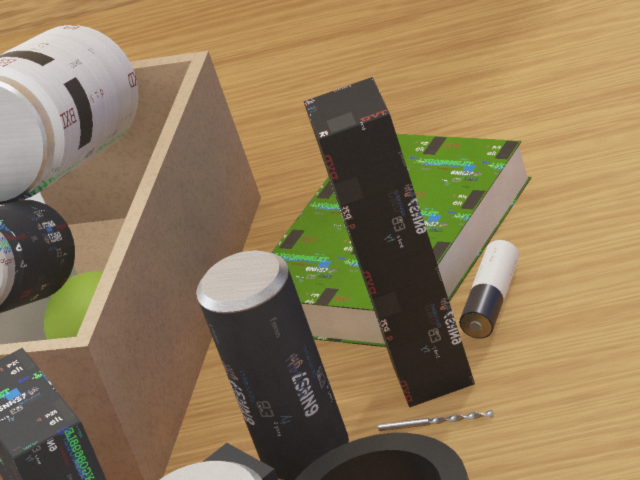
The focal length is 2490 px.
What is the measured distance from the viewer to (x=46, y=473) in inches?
49.52

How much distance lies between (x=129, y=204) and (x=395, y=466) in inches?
15.94

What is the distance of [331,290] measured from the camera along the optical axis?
5.005ft

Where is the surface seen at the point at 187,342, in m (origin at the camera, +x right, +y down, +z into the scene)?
(-0.081, 0.063, 1.532)

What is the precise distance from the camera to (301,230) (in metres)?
1.59

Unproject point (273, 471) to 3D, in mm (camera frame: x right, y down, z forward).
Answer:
(-26, 128, 1381)

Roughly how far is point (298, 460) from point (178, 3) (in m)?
0.62

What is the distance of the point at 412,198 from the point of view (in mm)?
1384

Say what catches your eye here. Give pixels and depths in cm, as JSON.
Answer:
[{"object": "box", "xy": [390, 240], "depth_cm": 139.6}, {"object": "can", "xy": [271, 360], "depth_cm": 137.9}]

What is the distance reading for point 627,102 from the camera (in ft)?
5.43

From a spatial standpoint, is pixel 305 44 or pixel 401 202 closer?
pixel 401 202

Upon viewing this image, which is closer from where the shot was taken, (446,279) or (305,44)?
(446,279)

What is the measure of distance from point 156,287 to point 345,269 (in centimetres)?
12.3

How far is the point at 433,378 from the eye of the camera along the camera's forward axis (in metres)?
1.45

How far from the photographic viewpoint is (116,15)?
195.7cm

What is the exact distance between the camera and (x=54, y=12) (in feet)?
6.46

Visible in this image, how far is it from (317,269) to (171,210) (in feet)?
0.32

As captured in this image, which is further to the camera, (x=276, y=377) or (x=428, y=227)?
(x=428, y=227)
